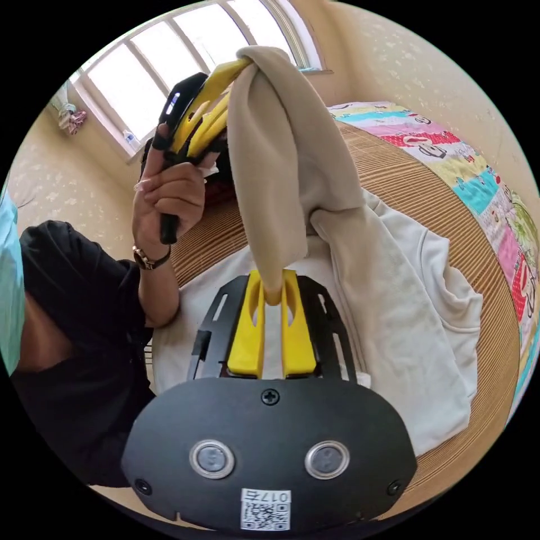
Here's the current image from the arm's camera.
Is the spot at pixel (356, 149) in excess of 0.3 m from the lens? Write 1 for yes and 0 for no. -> 1
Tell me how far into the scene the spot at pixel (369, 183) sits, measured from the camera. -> The picture puts the spot at pixel (369, 183) at a depth of 0.391 m.
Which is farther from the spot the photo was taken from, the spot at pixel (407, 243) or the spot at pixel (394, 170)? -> Between the spot at pixel (407, 243) and the spot at pixel (394, 170), the one lying at greater depth is the spot at pixel (394, 170).
